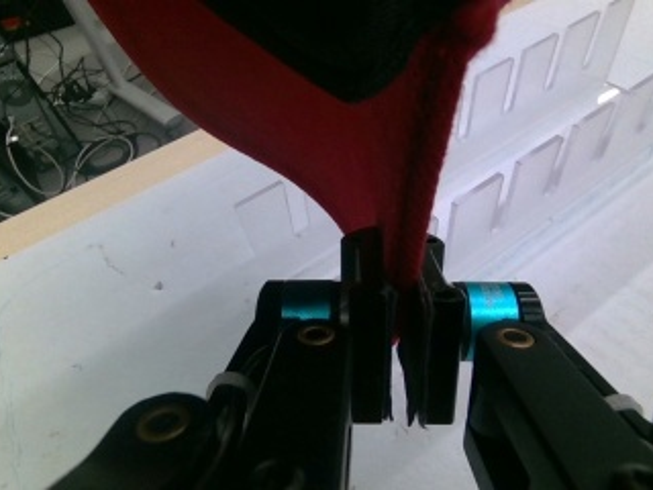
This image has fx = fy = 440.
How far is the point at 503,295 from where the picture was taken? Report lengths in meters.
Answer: around 0.082m
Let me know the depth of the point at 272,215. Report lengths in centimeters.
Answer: around 22.3cm
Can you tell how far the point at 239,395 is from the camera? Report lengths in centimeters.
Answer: around 6.7cm
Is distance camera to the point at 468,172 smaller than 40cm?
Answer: yes
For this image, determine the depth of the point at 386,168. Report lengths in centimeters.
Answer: around 8.6cm
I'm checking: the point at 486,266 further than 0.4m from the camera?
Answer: no
